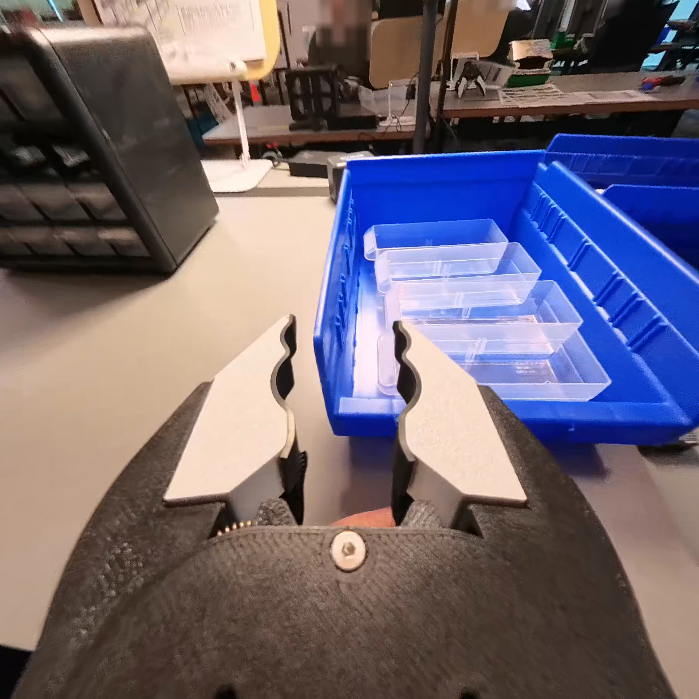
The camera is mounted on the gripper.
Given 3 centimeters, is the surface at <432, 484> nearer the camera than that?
No
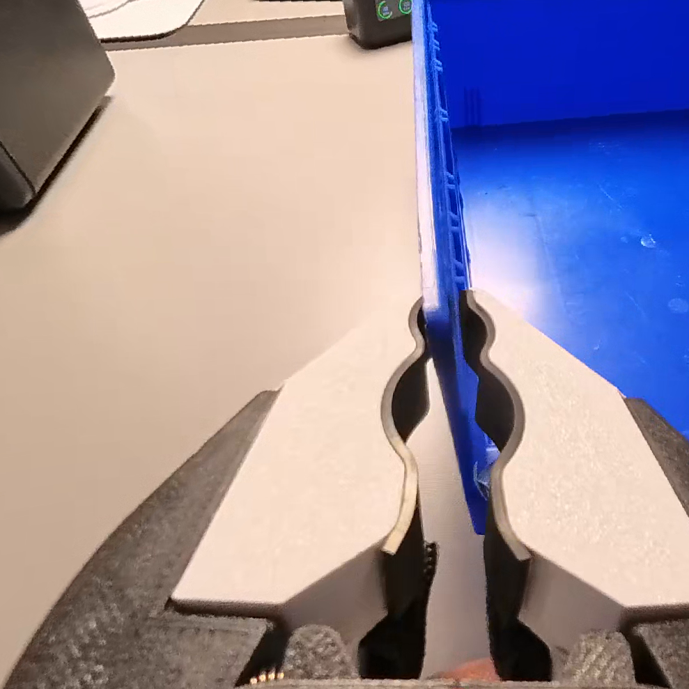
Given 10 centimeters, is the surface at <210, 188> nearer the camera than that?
No
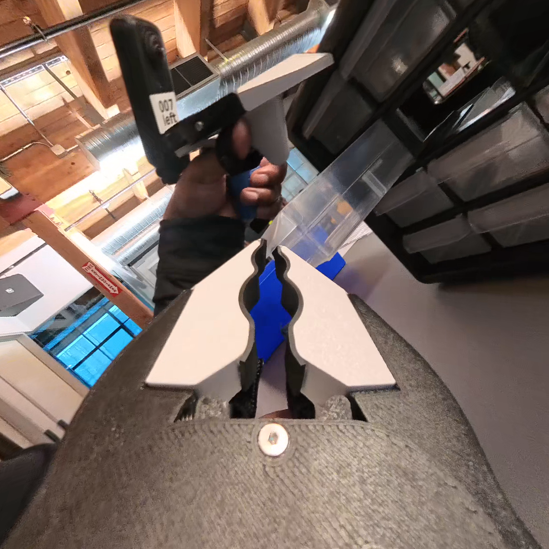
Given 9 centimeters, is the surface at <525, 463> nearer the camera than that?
No
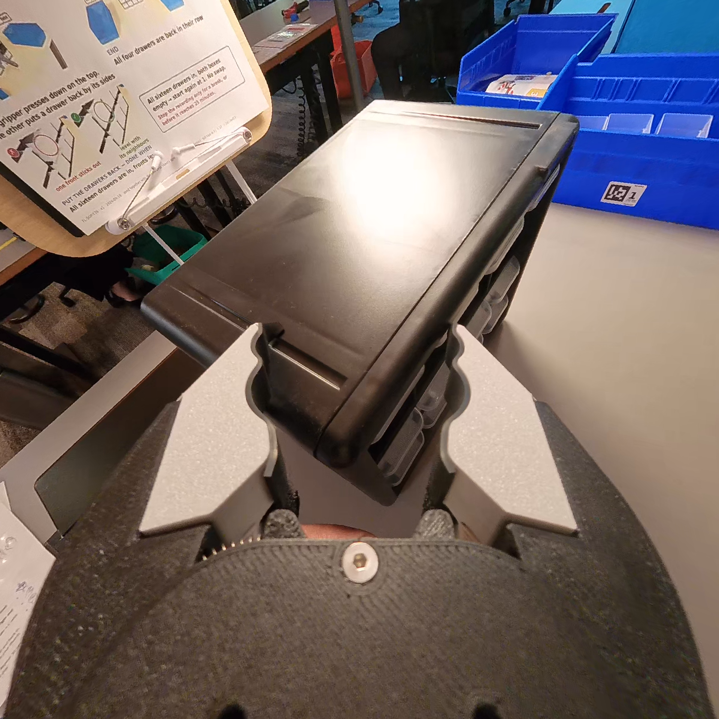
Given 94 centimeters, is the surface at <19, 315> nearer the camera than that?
No
